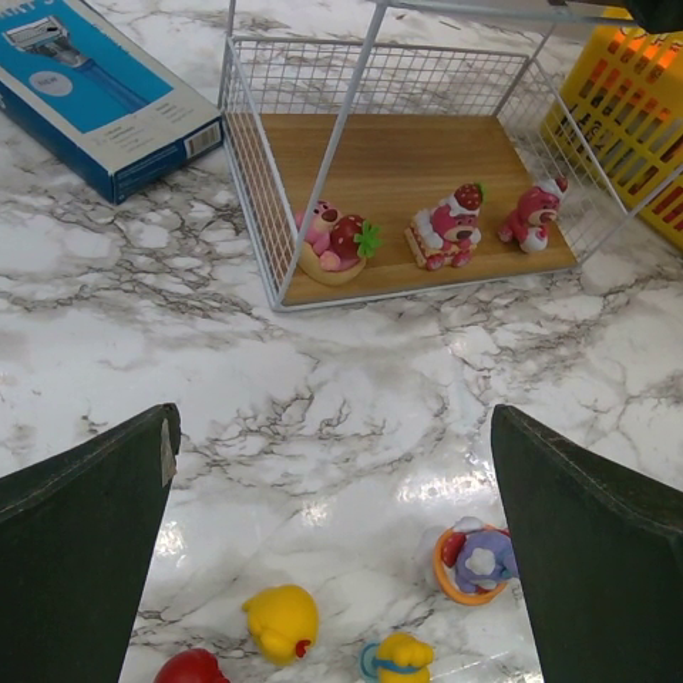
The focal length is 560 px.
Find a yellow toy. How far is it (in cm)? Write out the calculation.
Location: (282, 612)
Edge pixels: (268, 589), (301, 656)
Size in the image = √((301 - 268)² + (656 - 589)²) = 75 px
Actual size ≈ 3.7 cm
Depth = focal length × actual size / size in the image = 560 × 3.7 / 75 = 27.6 cm
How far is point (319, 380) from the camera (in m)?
0.40
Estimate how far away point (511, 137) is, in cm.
60.0
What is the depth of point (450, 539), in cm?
32.3
